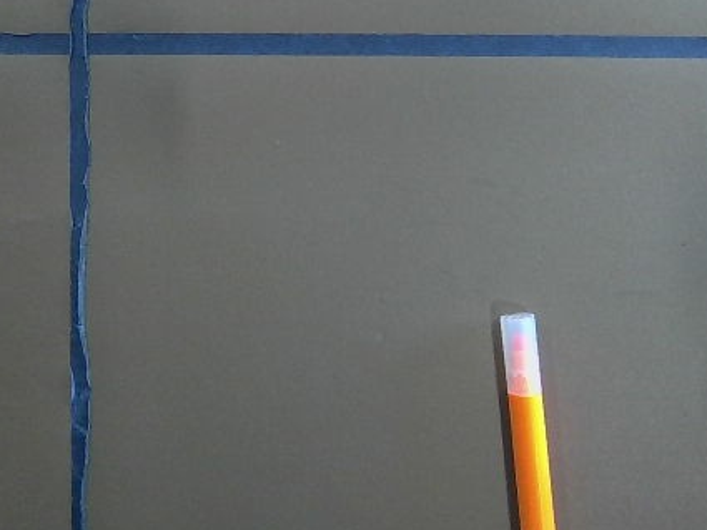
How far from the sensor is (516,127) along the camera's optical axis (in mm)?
360

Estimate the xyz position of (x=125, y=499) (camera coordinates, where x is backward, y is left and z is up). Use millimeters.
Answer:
(-372, 108, -111)

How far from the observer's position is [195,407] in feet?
1.21

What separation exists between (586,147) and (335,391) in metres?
0.16

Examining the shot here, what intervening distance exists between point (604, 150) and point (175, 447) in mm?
245

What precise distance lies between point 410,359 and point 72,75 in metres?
0.21

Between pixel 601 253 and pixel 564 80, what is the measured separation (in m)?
0.08

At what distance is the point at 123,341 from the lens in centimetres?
36.5

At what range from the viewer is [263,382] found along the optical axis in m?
0.37

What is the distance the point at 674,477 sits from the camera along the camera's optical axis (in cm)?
37.5

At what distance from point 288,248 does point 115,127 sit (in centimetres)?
9.9

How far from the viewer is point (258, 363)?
367 millimetres

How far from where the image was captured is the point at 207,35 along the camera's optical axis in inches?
13.91

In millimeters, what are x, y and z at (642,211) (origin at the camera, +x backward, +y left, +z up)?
(-364, -135, 25)

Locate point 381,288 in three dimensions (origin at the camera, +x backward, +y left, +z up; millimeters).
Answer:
(-365, -13, -11)

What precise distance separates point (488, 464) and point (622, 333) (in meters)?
0.09

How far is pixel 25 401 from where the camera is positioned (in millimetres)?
367

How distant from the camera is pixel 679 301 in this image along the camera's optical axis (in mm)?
368
